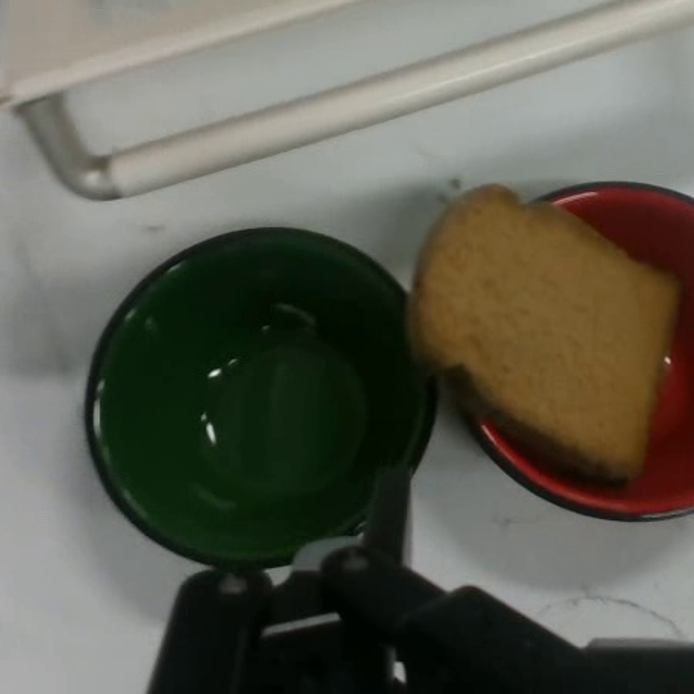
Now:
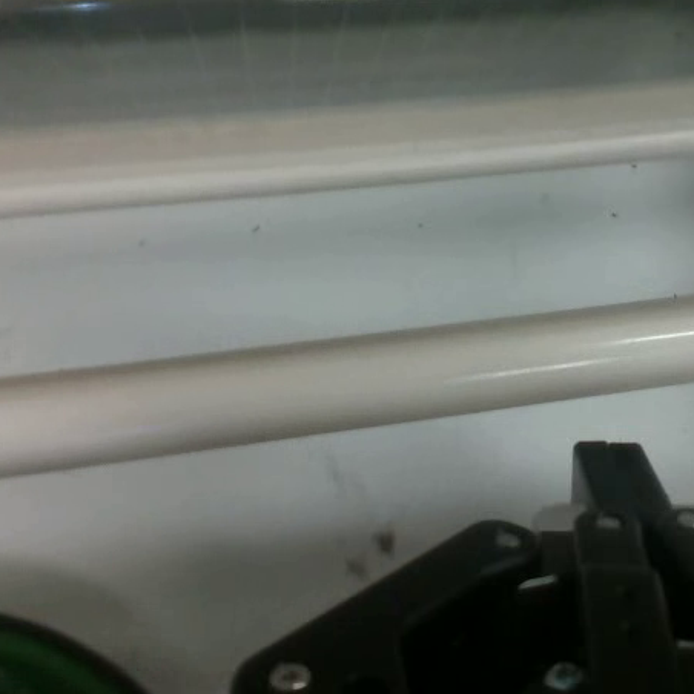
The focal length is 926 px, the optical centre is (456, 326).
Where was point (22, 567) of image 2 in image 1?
[265, 222]
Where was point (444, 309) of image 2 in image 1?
[468, 40]
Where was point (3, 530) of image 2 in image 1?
[249, 206]
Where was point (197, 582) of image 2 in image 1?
[358, 217]
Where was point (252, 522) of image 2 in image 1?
[380, 183]
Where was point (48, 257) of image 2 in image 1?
[220, 47]
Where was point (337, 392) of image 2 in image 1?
[424, 89]
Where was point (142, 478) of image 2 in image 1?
[313, 168]
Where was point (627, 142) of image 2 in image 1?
out of view
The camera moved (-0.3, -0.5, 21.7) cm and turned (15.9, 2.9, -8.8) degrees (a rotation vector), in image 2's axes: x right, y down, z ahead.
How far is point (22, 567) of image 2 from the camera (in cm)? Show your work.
Same point in image 1: (265, 222)
Lens distortion: small
With the camera's turn undone = (265, 222) rotated by (-15.9, -2.9, 8.8) degrees = (213, 448)
Parallax in x = 213 − 22 = 191 px
Pixels from centre = 213 − 456 = -243 px
Depth = (focal length × move right − pixels from centre × move ahead) ÷ parallax = (926 × (-0.3) − (-243) × 21.7) ÷ 191 = (-277.8 − (-5273.1)) ÷ 191 = 4995.3 ÷ 191 = 26.2 cm
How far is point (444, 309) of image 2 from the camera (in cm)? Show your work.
Same point in image 1: (468, 40)
Lens distortion: small
With the camera's turn undone = (468, 40) rotated by (-15.9, -2.9, 8.8) degrees = (444, 306)
Parallax in y = 306 − 309 = -3 px, too small to triangulate
Depth ≈ 33.2 cm
